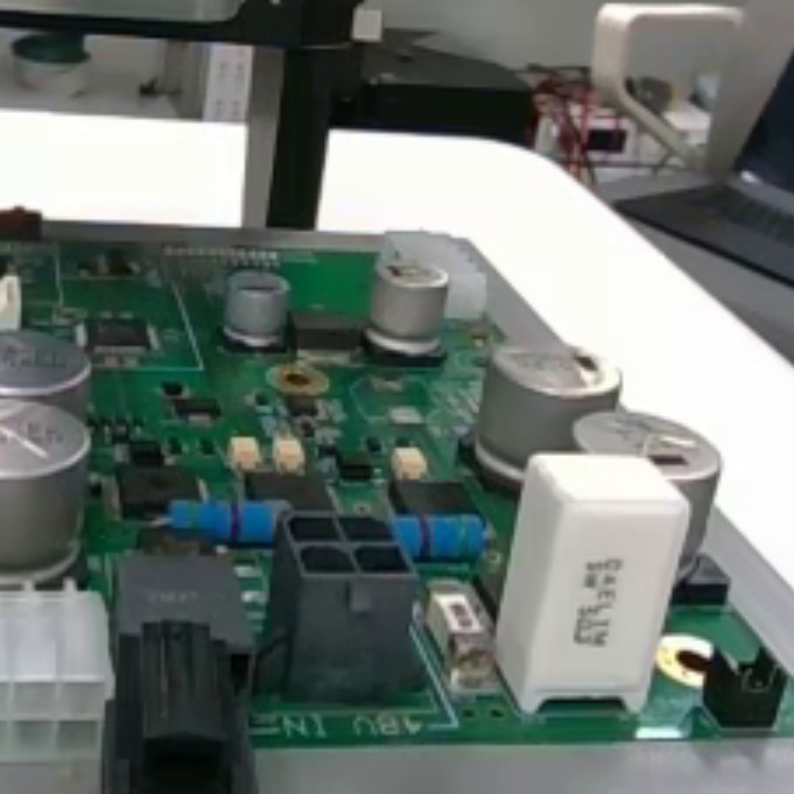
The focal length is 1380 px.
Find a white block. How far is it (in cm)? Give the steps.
Position in the image: (571, 568)
Opposite edges: (563, 702), (616, 456)
Size in the image = √((616 − 563)² + (702 − 456)²) = 252 px
Real size ≈ 2.6 cm
Depth = focal length × real size ÷ size in the image = 1380 × 2.6 ÷ 252 = 14.2 cm
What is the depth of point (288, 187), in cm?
27.4
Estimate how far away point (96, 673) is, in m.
0.131
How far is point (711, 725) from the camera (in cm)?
14.1
